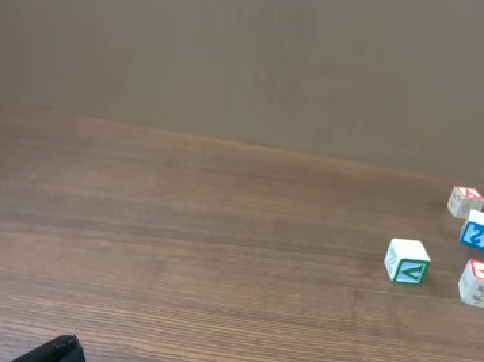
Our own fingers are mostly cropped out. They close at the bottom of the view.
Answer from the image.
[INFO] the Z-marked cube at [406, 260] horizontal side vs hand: right
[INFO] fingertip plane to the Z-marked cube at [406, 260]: 26.0cm
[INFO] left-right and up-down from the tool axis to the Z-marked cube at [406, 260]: right: 9.3cm and down: 14.7cm
